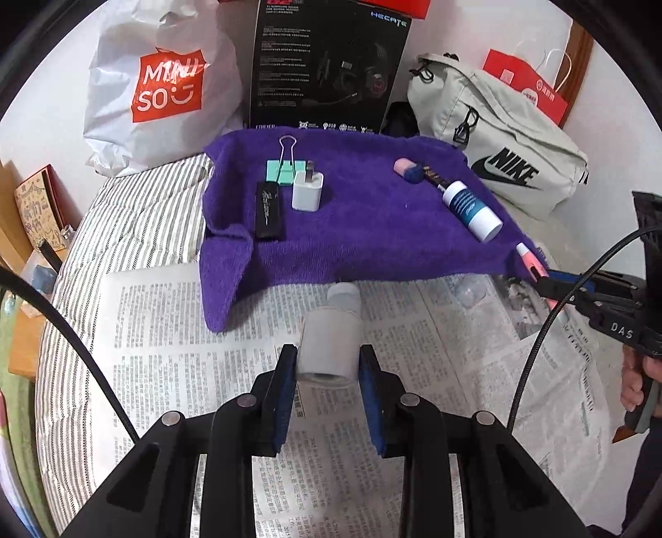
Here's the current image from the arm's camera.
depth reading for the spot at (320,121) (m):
0.33
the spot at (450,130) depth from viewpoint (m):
0.30
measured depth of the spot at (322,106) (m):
0.31
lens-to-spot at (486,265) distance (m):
0.22
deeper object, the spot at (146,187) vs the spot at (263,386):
spot at (146,187)
